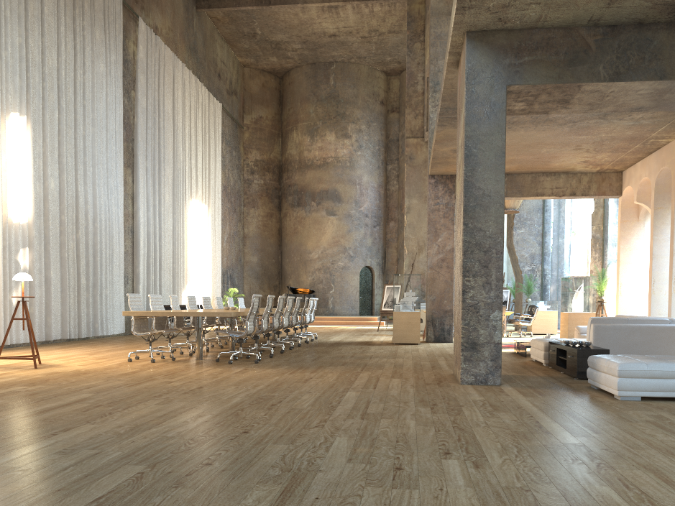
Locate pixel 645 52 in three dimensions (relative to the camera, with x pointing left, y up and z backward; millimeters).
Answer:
(-3239, 2093, -6983)

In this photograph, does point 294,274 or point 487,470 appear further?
point 294,274

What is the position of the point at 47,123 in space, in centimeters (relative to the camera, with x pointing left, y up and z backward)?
(592, 261, -1329)

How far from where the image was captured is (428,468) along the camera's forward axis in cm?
330

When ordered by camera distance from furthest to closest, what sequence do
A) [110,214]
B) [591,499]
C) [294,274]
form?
[294,274] → [110,214] → [591,499]

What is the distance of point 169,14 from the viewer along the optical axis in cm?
2089

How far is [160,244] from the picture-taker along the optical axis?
19.0m

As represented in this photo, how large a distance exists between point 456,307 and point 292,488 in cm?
503

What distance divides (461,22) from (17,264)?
30.6 ft

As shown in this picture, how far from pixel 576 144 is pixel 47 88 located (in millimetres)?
10495

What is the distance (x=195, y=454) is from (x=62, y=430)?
1270mm

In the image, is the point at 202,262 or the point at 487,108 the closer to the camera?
the point at 487,108

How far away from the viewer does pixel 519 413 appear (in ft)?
16.6

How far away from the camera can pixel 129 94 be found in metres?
17.7

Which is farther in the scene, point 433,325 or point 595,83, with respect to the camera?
point 433,325

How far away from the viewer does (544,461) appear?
349 cm

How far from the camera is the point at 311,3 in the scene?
75.4 ft

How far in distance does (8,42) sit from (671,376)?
12.2 m

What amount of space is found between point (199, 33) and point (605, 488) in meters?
23.5

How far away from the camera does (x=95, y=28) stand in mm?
15675

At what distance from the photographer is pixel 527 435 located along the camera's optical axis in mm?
4206

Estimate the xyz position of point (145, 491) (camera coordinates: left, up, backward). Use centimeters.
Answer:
(90, -112, -285)

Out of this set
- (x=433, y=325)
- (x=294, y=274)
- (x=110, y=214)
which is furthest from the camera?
(x=294, y=274)
